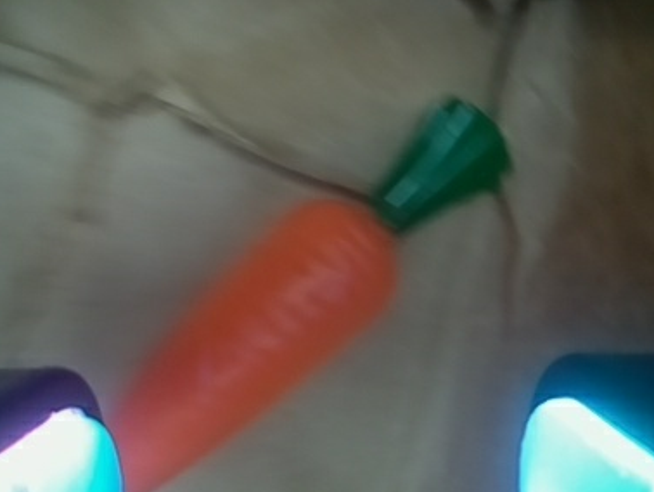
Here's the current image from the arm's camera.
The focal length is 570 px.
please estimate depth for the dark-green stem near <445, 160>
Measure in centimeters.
12.8
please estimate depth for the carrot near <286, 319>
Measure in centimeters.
12.2
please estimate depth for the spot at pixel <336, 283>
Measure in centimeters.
12.3
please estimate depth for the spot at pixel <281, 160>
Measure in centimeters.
12.8
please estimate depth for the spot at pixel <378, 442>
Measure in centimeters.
13.8
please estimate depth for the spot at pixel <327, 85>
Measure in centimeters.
12.8
